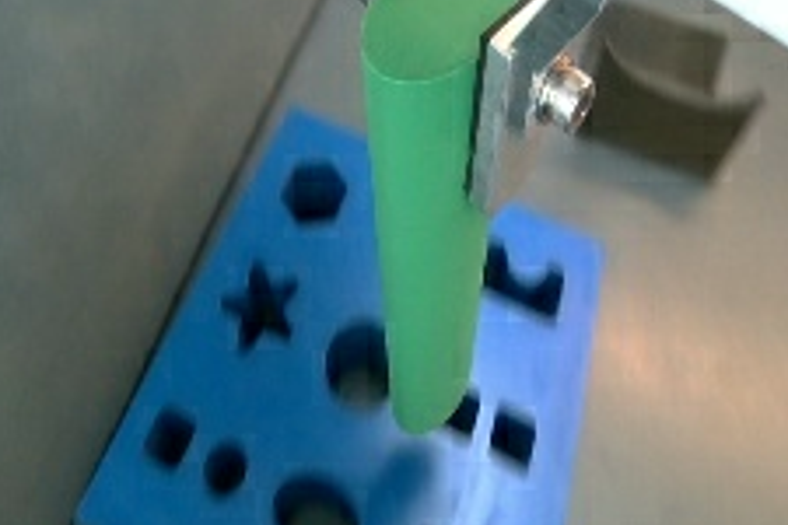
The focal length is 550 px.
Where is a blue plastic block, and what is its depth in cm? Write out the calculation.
Location: (243, 435)
Endpoints: (174, 328), (566, 506)
Size in pixels = sqrt((566 - 174)^2 + (506 - 328)^2) = 431 px
Real size ≈ 22.7 cm
Depth = focal length * real size / size in pixels = 550 * 22.7 / 431 = 29.0 cm
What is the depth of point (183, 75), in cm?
39.0
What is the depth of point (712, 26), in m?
0.545
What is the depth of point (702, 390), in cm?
37.4
